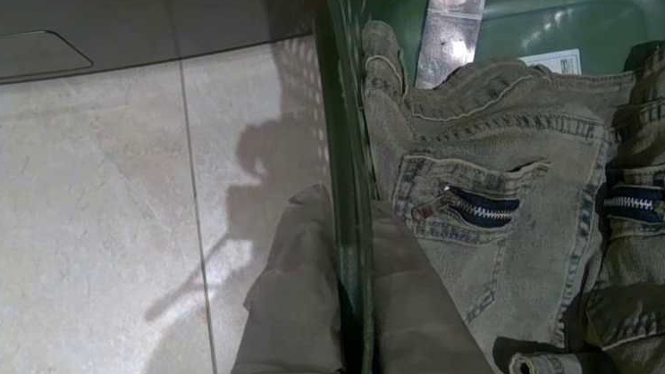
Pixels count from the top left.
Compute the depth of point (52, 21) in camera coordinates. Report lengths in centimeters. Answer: 54 centimeters
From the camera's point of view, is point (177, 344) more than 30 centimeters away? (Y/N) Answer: Y
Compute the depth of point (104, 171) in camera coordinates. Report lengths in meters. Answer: 0.70 meters
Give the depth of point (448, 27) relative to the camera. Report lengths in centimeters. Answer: 43 centimeters
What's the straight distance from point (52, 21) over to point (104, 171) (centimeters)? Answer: 21 centimeters
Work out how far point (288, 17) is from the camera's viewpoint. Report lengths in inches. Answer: 26 inches
